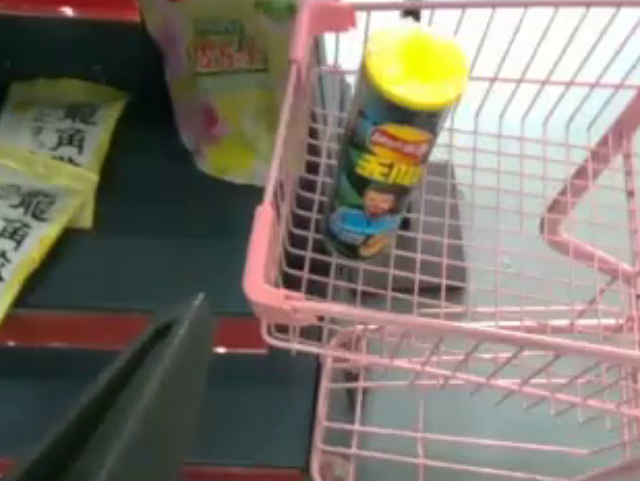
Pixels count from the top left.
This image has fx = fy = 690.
> the can near (413, 65), width
About 6.2 centimetres, judging by the image.
> distance camera the can near (413, 65)
Around 43.5 centimetres.
